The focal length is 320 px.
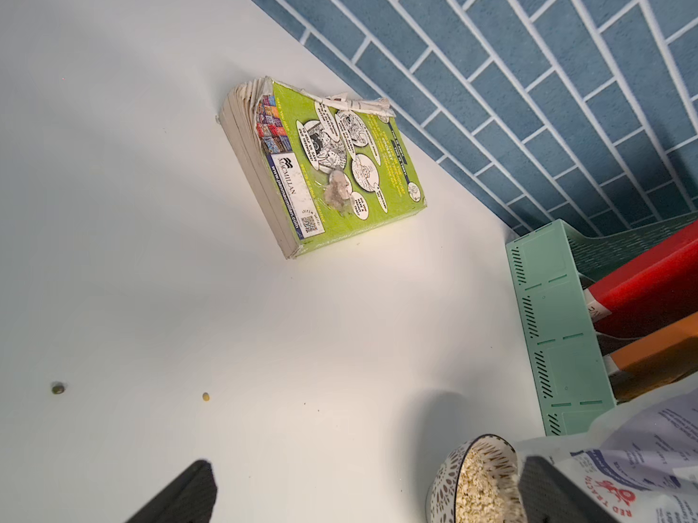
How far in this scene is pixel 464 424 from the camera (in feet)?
1.04

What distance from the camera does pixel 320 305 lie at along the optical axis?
26.9cm

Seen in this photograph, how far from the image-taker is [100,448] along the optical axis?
0.16m

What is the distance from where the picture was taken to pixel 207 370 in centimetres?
20.4

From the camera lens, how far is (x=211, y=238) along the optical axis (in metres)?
0.24

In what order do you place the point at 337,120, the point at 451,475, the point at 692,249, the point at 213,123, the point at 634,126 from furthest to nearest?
1. the point at 634,126
2. the point at 692,249
3. the point at 337,120
4. the point at 213,123
5. the point at 451,475

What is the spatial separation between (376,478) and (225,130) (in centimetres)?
28.9

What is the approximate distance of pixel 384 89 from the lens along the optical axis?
0.43 m

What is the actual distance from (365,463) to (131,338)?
7.14 inches

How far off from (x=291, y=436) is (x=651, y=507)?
0.23m

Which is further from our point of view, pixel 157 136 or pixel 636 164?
pixel 636 164

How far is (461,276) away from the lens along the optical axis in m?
0.41

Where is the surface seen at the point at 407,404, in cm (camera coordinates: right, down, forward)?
(5.5, 12.4, 28.5)

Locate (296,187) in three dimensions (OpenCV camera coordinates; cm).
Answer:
(-4.0, -5.3, 25.6)

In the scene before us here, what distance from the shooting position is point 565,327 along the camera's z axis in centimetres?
41.1

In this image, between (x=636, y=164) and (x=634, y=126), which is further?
(x=636, y=164)

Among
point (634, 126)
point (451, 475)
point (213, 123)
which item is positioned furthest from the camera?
point (634, 126)

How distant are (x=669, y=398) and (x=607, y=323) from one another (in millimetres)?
253

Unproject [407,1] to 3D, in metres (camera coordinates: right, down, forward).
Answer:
(0.064, -0.257, 0.353)

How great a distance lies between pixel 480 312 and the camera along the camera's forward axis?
40.7 centimetres

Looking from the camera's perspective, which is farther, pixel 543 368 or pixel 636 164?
pixel 636 164

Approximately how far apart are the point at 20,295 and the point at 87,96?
0.424ft

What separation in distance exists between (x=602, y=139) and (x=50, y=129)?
0.58 meters
